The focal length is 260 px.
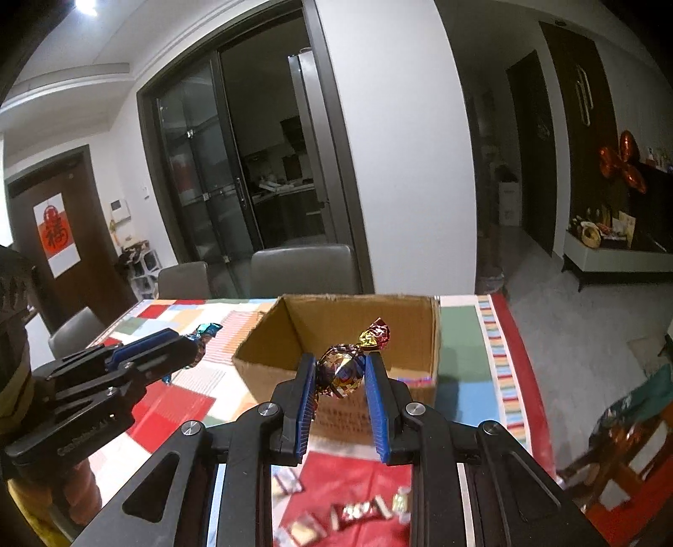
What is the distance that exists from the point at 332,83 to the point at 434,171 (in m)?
0.671

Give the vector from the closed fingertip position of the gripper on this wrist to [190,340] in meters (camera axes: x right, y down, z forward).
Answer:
(-0.093, -0.006, 0.008)

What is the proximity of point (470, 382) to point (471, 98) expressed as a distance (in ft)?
12.596

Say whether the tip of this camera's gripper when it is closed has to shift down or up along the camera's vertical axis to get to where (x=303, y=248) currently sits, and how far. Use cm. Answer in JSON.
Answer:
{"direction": "up", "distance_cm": 15.9}

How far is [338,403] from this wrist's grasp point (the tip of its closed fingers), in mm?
150

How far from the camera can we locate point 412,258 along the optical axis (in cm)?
137.1

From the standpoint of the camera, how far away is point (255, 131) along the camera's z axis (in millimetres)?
3103

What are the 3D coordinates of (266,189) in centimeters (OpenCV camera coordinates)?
(-103.4, -140.9, 336.9)

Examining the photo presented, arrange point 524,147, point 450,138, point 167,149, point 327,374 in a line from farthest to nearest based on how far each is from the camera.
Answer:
point 524,147 → point 167,149 → point 450,138 → point 327,374

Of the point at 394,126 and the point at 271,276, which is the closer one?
the point at 271,276

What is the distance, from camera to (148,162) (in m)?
1.434

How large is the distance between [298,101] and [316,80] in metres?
0.220

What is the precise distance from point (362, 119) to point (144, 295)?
7.385 feet

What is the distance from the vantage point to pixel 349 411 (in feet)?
0.843

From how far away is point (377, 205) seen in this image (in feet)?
4.169

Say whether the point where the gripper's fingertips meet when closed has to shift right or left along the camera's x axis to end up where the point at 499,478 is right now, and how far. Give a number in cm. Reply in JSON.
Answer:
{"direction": "right", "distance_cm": 3.9}

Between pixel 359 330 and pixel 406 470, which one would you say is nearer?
pixel 406 470

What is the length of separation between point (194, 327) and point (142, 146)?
1816mm

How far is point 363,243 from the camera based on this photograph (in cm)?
140.2

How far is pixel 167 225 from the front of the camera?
5.584 feet

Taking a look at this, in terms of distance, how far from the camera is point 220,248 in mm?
1820

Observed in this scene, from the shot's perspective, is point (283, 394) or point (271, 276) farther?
point (271, 276)

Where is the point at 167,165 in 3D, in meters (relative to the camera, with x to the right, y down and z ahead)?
(-1.359, -0.973, 1.532)

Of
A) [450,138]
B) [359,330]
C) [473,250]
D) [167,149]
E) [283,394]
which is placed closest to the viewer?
[283,394]

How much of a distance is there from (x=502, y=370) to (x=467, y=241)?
1.036 metres

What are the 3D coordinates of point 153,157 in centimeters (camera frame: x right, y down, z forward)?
(-146.0, -103.9, 144.0)

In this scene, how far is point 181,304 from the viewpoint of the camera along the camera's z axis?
85.1 centimetres
